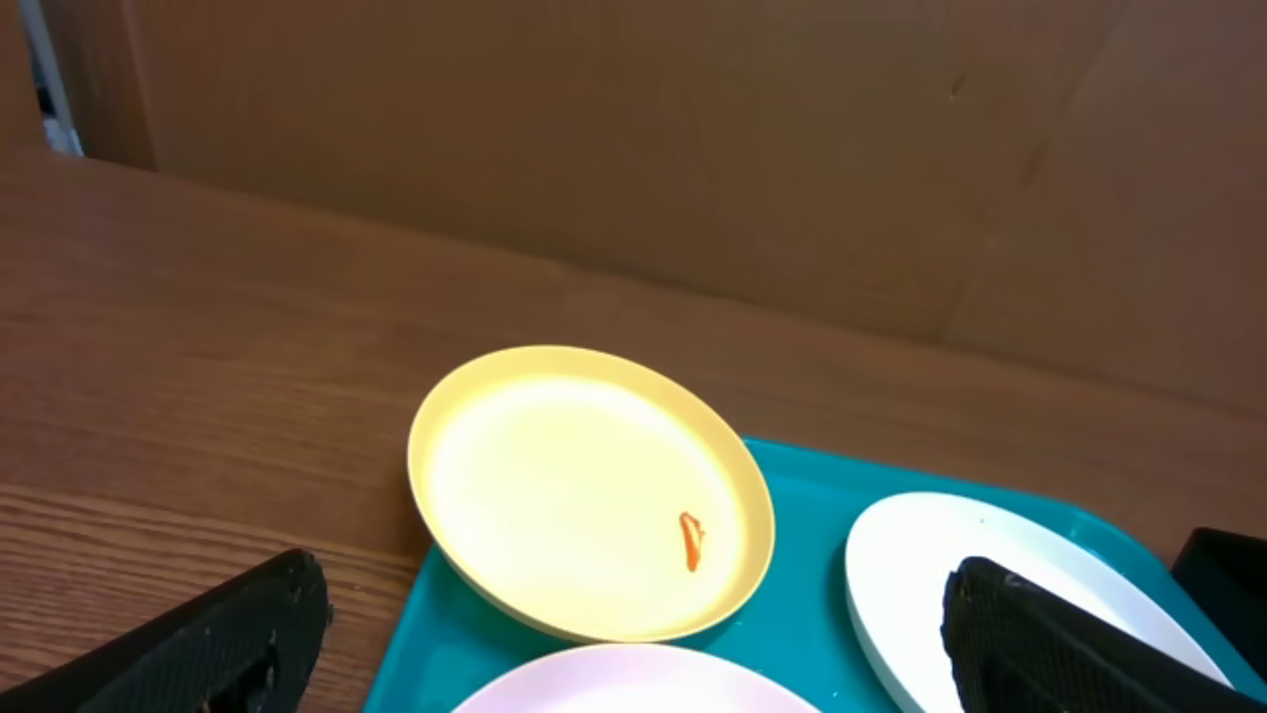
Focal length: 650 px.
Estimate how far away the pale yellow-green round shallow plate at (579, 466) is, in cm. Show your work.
Physical size ≈ 17.7 cm
Edge pixels: (414, 494), (767, 494)
Size in pixels = 767 − 414 = 353 px
Depth = focal length × physical size / size in pixels = 650 × 17.7 / 353 = 32.6 cm
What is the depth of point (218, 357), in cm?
37.7
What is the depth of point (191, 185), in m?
0.569
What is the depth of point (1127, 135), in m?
0.533
